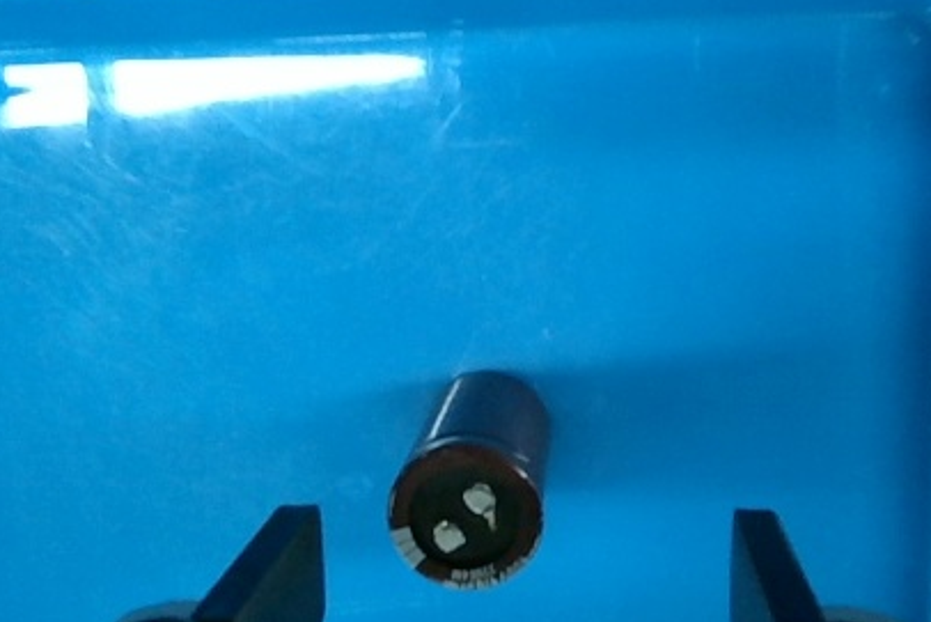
fingertip-nearest of the blue tray at (757, 138), the capacitor at (471, 478): The capacitor.
